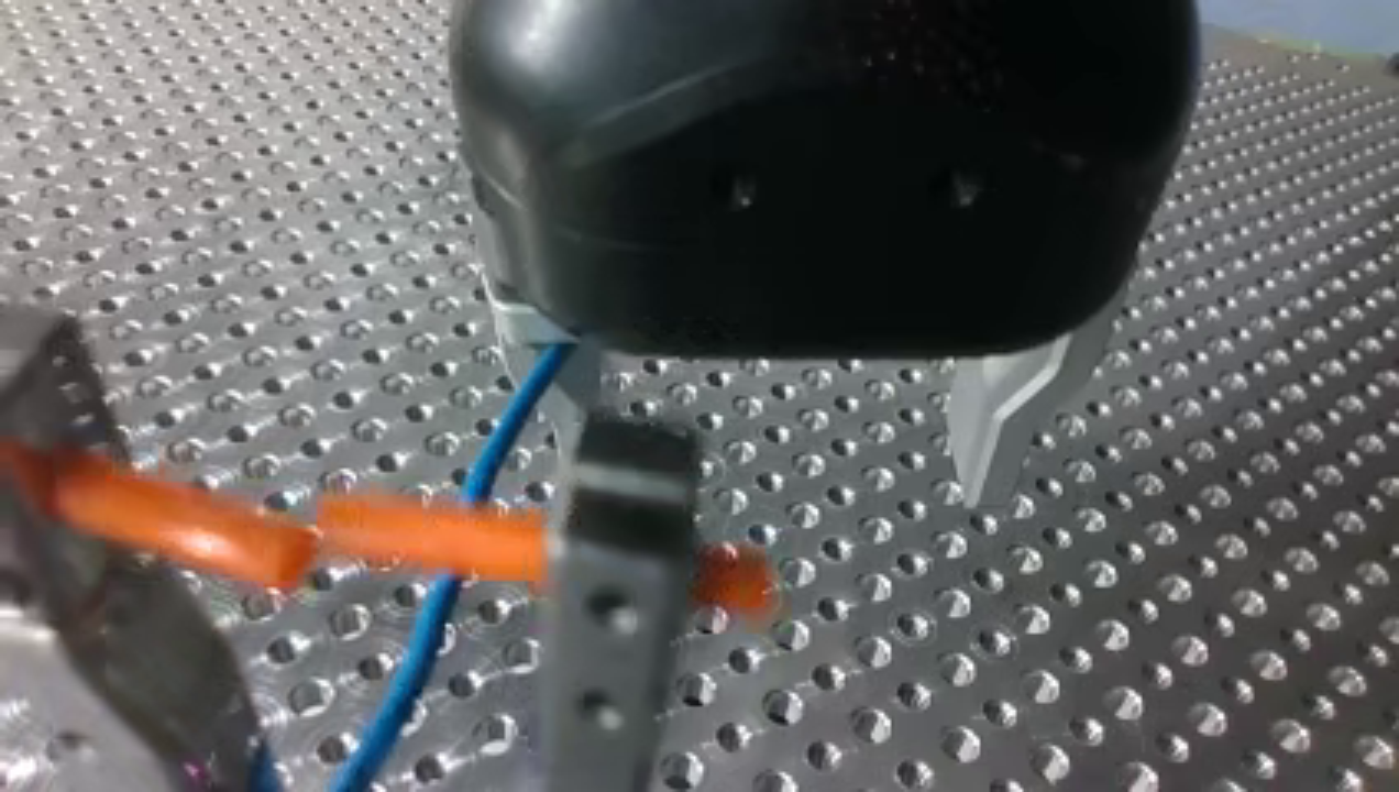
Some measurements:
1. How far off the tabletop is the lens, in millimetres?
197
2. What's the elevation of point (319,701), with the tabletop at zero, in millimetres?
0
